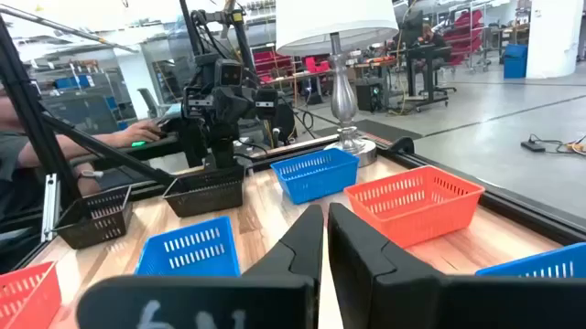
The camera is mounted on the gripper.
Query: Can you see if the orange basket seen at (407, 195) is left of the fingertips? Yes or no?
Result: no
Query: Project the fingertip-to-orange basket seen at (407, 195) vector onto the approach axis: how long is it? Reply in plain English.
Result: The orange basket seen at (407, 195) lies ahead of the gripper tips, along the gripper axis, by 32.8 cm.
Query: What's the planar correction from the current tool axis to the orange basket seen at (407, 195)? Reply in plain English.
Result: Aligning the claw with the orange basket seen at (407, 195) in the tool frame takes 16.7 cm to the right and 15.2 cm down.
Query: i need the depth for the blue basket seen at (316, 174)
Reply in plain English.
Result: Relative to the camera, the blue basket seen at (316, 174) sits at a depth of 53.5 cm.
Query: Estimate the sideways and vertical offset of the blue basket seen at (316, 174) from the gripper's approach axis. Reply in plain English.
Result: Aligning the claw with the blue basket seen at (316, 174) in the tool frame takes 2.6 cm to the right and 14.5 cm down.
